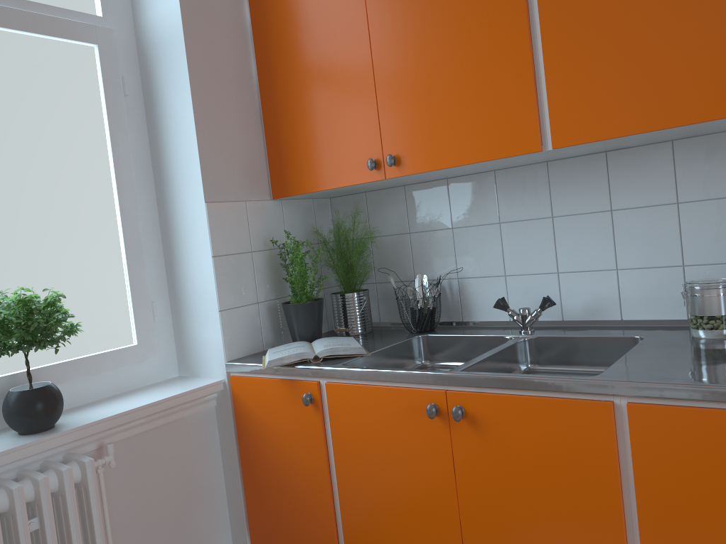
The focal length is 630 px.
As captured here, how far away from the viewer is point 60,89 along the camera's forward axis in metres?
1.99

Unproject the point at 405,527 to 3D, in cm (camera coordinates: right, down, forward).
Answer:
(12, 71, 177)

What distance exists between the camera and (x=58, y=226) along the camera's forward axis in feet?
6.43

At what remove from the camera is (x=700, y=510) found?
132cm

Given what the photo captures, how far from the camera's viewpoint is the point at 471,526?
1.64 metres

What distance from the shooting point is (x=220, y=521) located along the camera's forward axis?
86.6 inches

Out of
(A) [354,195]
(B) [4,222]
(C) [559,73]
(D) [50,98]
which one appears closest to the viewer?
(C) [559,73]

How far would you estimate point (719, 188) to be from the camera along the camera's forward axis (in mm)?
1814

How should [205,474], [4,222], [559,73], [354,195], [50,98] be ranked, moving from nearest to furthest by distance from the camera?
[559,73] → [4,222] → [50,98] → [205,474] → [354,195]

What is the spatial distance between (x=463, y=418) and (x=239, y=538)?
107cm

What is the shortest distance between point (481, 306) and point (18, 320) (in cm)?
149

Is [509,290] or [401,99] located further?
[509,290]

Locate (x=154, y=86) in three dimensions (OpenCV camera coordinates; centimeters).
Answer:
(-74, -66, 220)

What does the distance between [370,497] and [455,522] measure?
276mm

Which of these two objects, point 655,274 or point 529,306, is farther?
point 529,306

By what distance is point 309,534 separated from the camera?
2001mm

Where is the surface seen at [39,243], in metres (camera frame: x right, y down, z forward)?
(-1.00, -0.09, 1.91)

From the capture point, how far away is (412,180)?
2.21m

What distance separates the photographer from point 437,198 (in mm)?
2351

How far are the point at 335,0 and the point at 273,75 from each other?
36 centimetres

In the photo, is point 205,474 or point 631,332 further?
point 205,474

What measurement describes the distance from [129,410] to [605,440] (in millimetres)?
1313

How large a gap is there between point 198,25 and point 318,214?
85cm
